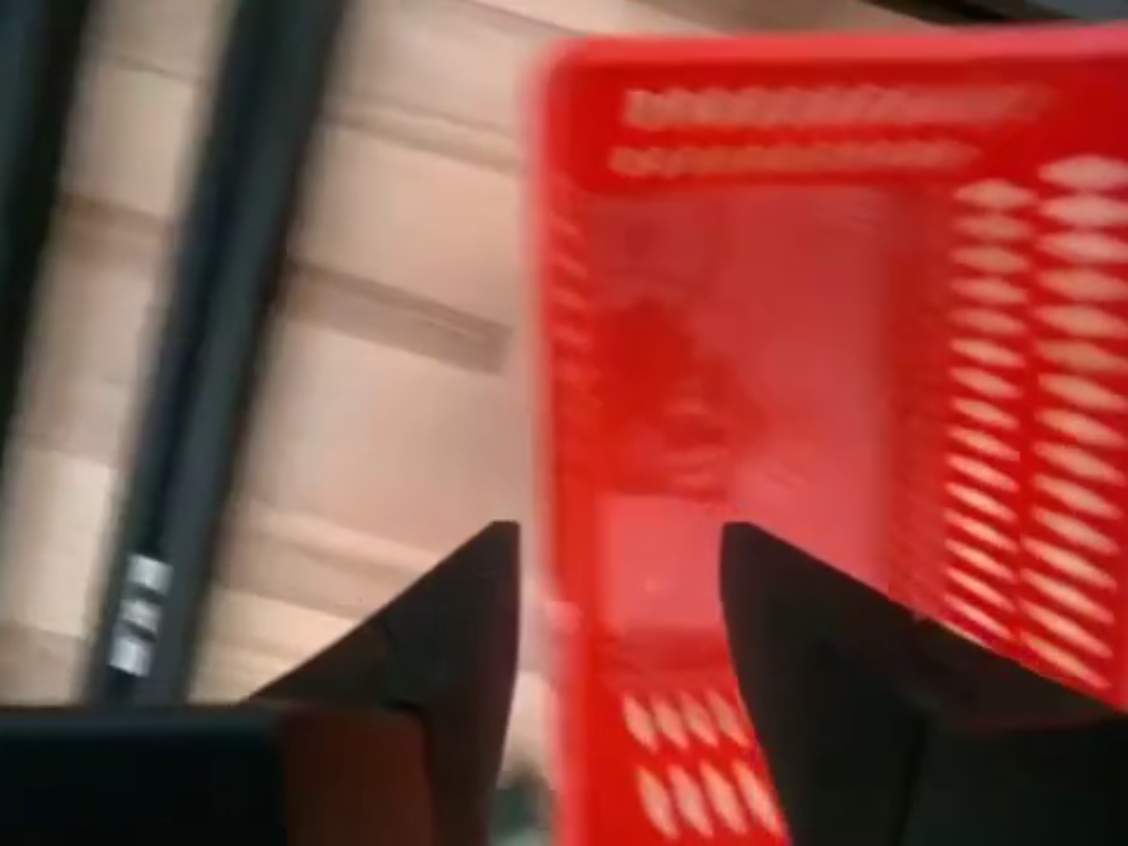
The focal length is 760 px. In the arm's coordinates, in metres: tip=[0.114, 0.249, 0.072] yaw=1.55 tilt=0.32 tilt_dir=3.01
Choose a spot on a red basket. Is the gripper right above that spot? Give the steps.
Red basket: pixel (865, 236)
Where the gripper would land: (590, 503)
Gap right in the image ≈ 0.064 m
Gap up in the image ≈ 0.061 m
Image right, in the arm's axes = (cos(yaw), sin(yaw)) = (cos(1.55), sin(1.55)) = (0.021, 1.000)
Image up, in the arm's axes = (-sin(yaw), cos(yaw)) = (-1.000, 0.021)
Move = gap right × image right + gap up × image up = 0.064 × (0.021, 1.000) + 0.061 × (-1.000, 0.021) = (-0.060, 0.065) m
Target = tip + move = (0.114, 0.249) + (-0.060, 0.065) = (0.054, 0.314) m
Distance to move = √((-0.060)² + 0.065²) = 0.088 m
Lined up (within 0.02 m)? 0.088 ≥ 0.02, so no
